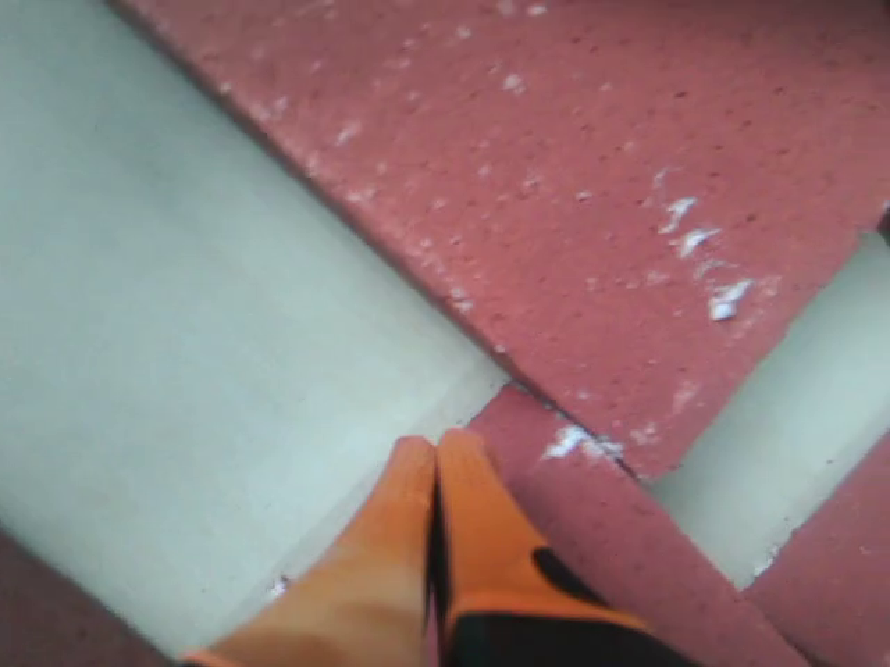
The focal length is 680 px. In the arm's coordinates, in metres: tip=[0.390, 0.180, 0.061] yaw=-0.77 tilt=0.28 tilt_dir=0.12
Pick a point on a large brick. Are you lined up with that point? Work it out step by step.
Large brick: at (598, 167)
Where the gripper would land: (388, 378)
Offset right in the image ≈ 0.040 m
Offset up in the image ≈ 0.058 m
Image right, in the arm's axes = (cos(yaw), sin(yaw)) = (cos(-0.77), sin(-0.77)) = (0.718, -0.696)
Image up, in the arm's axes = (-sin(yaw), cos(yaw)) = (0.696, 0.718)
Move = offset right × image right + offset up × image up = 0.040 × (0.718, -0.696) + 0.058 × (0.696, 0.718) = (0.069, 0.014) m
Goal = tip + move = (0.390, 0.180) + (0.069, 0.014) = (0.459, 0.194) m
Distance to move = √(0.069² + 0.014²) = 0.070 m
Lined up (within 0.02 m)? 0.070 ≥ 0.02, so no
